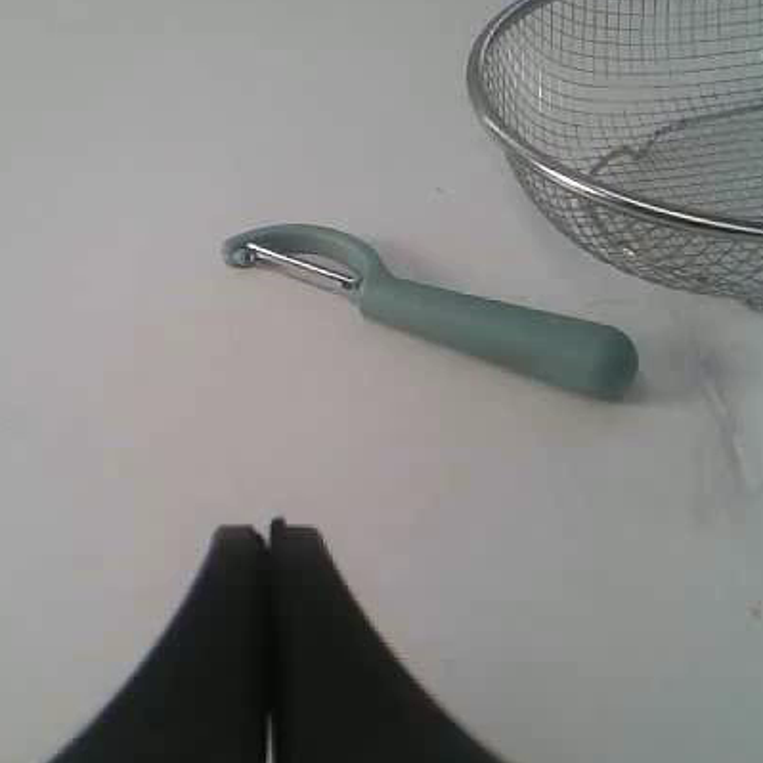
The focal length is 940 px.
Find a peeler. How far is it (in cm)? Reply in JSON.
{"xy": [448, 310], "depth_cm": 32.5}
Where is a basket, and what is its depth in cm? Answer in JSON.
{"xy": [544, 178], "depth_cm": 35.0}
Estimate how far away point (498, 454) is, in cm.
29.6
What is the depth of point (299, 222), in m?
0.401
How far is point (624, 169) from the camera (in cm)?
39.5
